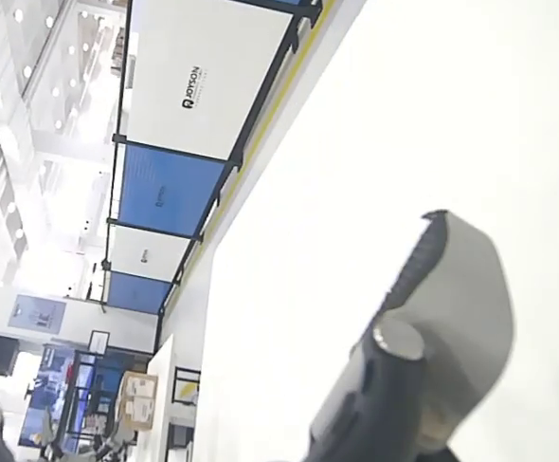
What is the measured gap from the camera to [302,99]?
98.74 inches

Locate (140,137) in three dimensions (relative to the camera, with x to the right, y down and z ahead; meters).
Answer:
(-1.082, -0.745, 3.201)

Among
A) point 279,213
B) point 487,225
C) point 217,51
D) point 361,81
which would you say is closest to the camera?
point 487,225

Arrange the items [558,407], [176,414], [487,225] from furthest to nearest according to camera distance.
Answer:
[176,414]
[487,225]
[558,407]

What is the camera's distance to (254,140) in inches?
127.79

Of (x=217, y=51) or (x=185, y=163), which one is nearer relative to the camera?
(x=217, y=51)

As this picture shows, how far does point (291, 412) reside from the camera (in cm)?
46.0

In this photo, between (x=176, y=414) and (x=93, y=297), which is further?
(x=93, y=297)

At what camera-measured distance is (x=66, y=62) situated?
17.879ft

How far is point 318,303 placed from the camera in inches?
17.79

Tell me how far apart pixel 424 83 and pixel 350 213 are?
0.13m

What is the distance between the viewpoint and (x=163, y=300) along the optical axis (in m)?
5.54

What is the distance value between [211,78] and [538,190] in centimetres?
280.5

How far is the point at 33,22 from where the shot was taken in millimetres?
5251

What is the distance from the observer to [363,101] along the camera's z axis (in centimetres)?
44.4

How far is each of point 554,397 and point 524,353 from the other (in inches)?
0.89

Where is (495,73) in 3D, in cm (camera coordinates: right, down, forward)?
(12.4, -9.6, 29.9)

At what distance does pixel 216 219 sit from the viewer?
13.008 ft

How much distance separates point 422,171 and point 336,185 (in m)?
0.13

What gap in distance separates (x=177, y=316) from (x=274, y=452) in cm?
450.3

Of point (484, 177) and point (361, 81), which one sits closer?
point (484, 177)

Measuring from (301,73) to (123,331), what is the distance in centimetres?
443.0

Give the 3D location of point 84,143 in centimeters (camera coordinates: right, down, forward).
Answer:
(-271.2, -124.4, 554.4)
